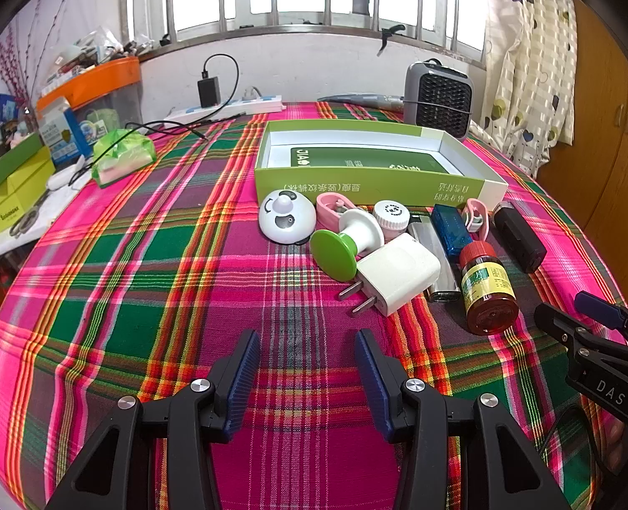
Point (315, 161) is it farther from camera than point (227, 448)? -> Yes.
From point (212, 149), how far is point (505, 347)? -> 36.8 centimetres.
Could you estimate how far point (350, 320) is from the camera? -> 13.3 centimetres.
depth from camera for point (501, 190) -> 19.9 centimetres.
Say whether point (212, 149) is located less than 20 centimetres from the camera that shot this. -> No.
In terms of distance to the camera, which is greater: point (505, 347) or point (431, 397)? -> Point (505, 347).
